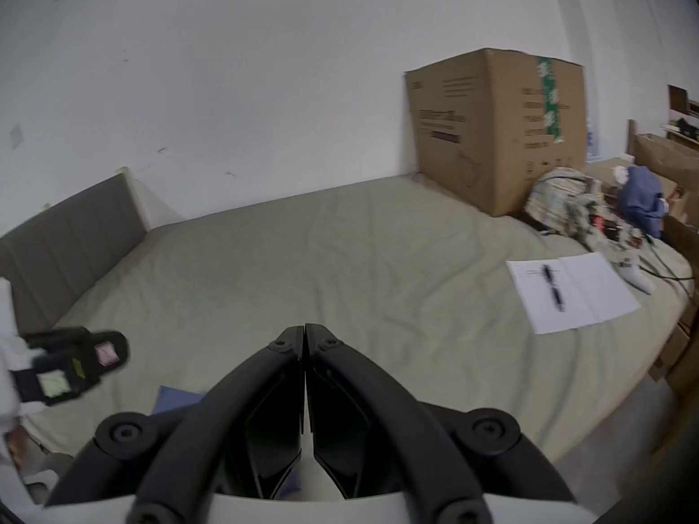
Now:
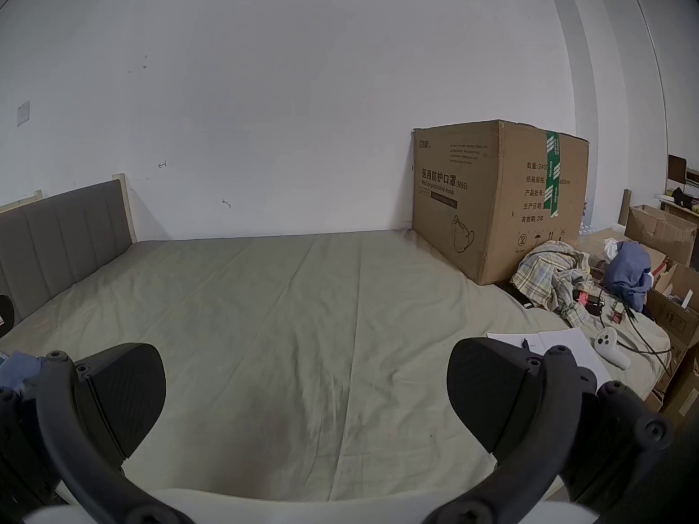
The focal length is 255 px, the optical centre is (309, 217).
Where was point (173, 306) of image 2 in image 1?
[194, 279]
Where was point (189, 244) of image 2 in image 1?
[201, 220]
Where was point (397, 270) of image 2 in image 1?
[409, 211]
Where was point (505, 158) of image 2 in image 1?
[500, 85]
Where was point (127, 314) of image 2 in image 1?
[151, 295]
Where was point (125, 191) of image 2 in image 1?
[130, 182]
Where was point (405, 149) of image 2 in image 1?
[399, 93]
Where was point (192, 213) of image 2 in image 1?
[199, 190]
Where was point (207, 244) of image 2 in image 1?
[219, 217]
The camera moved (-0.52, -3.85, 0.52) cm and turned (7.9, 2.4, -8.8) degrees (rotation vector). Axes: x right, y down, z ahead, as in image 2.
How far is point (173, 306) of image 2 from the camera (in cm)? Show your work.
Match in image 1: (194, 279)
Lens distortion: too large to triangulate
Estimated depth ≈ 63.3 cm
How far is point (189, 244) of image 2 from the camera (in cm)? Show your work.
Match in image 1: (201, 220)
Lens distortion: too large to triangulate
Estimated depth ≈ 113.0 cm
